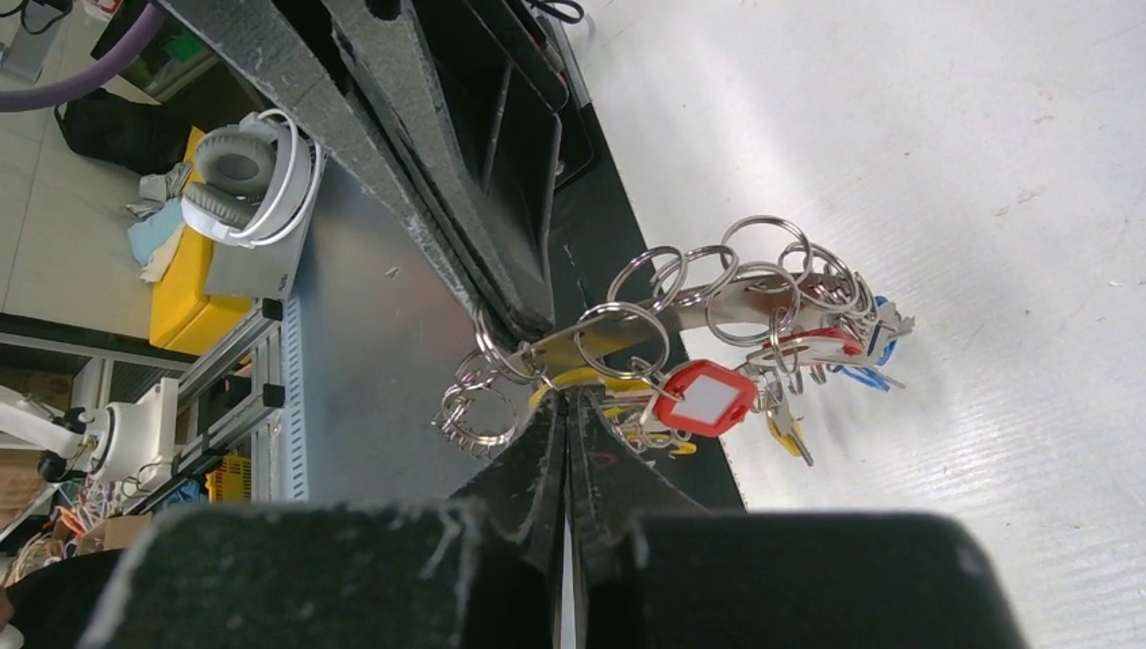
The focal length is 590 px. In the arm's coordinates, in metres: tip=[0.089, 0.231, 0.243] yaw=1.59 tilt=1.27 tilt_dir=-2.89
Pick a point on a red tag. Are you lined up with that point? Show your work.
Red tag: pixel (703, 399)
Going straight down, the gripper lands at: (819, 461)
Error right in the picture ≈ 0.022 m, after correcting for the viewing angle (in raw pixels, the point is left of the landing spot)
Error up in the picture ≈ 0.002 m
Picture right, in the arm's axes = (cos(yaw), sin(yaw)) = (cos(1.59), sin(1.59)) = (-0.019, 1.000)
Picture up, in the arm's axes = (-sin(yaw), cos(yaw)) = (-1.000, -0.019)
Move = error right × picture right + error up × picture up = 0.022 × (-0.019, 1.000) + 0.002 × (-1.000, -0.019) = (-0.002, 0.022) m
New position = tip + move = (0.089, 0.231) + (-0.002, 0.022) = (0.087, 0.253) m
Distance to move = √((-0.002)² + 0.022²) = 0.022 m
Lined up (within 0.02 m)? 0.022 ≥ 0.02, so no
